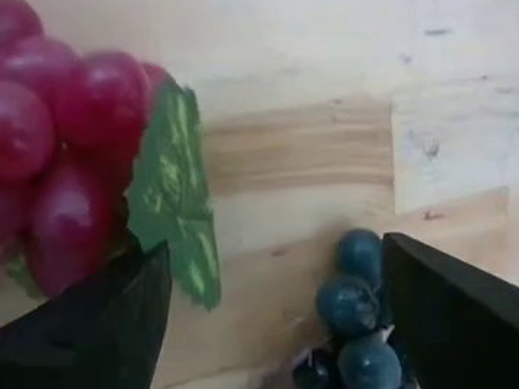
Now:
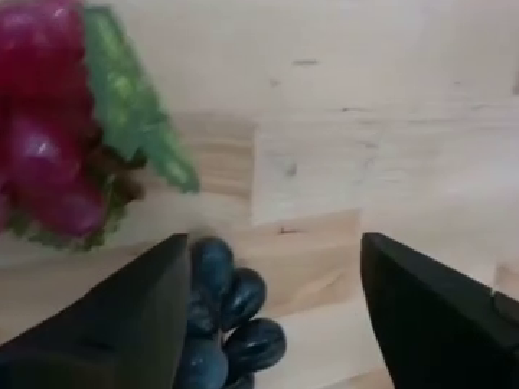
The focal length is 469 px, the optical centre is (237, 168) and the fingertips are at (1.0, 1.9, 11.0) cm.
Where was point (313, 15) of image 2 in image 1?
out of view
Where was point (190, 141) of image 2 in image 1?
[323, 130]
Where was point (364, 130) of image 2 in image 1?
[506, 99]
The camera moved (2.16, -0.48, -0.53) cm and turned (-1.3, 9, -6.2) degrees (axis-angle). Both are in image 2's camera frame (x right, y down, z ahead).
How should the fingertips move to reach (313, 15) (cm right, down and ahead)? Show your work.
In image 1: out of view, so can't triangulate
Depth by eye: about 16.0 cm
Right of the camera = (x - centre x) * depth / focal length = (313 - 237) * 16.0 / 469 = 2.6 cm
Down from the camera = (y - centre y) * depth / focal length = (15 - 168) * 16.0 / 469 = -5.2 cm
Offset = (right, down, depth) - fingertips = (2.6, -5.2, 16.0) - (1.0, 1.9, 11.0) = (1.6, -7.1, 5.0) cm
Is that point where the fingertips would close? no
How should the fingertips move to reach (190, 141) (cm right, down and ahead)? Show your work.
In image 1: (323, 130)
Lens distortion: small
With the camera's turn undone = (323, 130) rotated by (1.3, -9, 6.2) degrees = (253, 125)
Disparity in x = 253 - 190 = 63 px
Pixels from centre = 253 - 237 = 16 px
Depth = (focal length * move right - pixels from centre * move ahead) / disparity = (469 * 2.16 - 16 * (-0.53)) / 63 = (1013.04 - (-8.48)) / 63 = 1021.52 / 63 = 16.2 cm
Right of the camera = (x - centre x) * depth / focal length = (190 - 237) * 16.2 / 469 = -1.6 cm
Down from the camera = (y - centre y) * depth / focal length = (141 - 168) * 16.2 / 469 = -0.9 cm
Offset = (right, down, depth) - fingertips = (-1.6, -0.9, 16.2) - (1.0, 1.9, 11.0) = (-2.6, -2.8, 5.2) cm
Is that point where the fingertips would close? no
